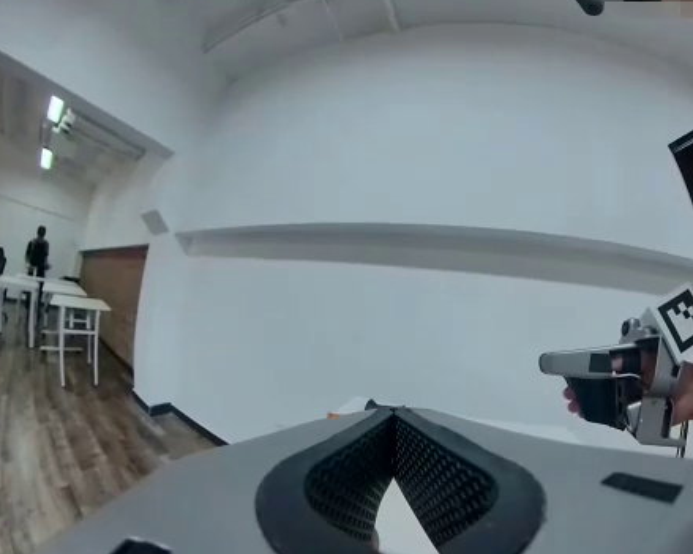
<question>Quick one: depth of the point at (569, 161)? [cm]</question>
<answer>68.4 cm</answer>
<question>Of the point at (269, 303) and the point at (597, 310), which sits deeper in the scene?</question>
<answer>the point at (269, 303)</answer>
<question>what is distance between the point at (468, 90) and the point at (269, 303)
[cm]</question>
<answer>158.2 cm</answer>
<question>Is the point at (237, 204) nearer to the point the photo was taken from than the point at (390, 305)?</question>
<answer>no</answer>
<question>dist the point at (297, 379) to the point at (569, 161)? [cm]</question>
<answer>166.5 cm</answer>
<question>does the point at (468, 90) sit further than 40 cm away from the lens</question>
<answer>yes</answer>
<question>Please report the distance between the lens and the point at (297, 379). [cm]</question>
<answer>121.6 cm</answer>
<question>How much is the distance from the point at (597, 310) to the point at (237, 204)? [cm]</question>
<answer>197.0 cm</answer>
